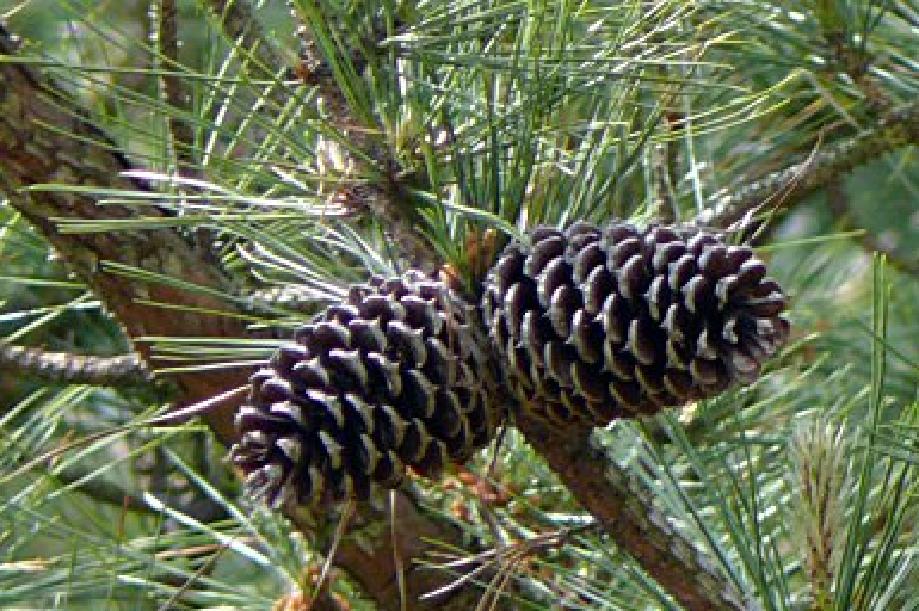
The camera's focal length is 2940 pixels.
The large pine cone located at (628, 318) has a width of 0.056 m.
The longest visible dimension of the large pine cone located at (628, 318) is 0.085 m.
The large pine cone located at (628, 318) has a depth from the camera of 0.843 m.
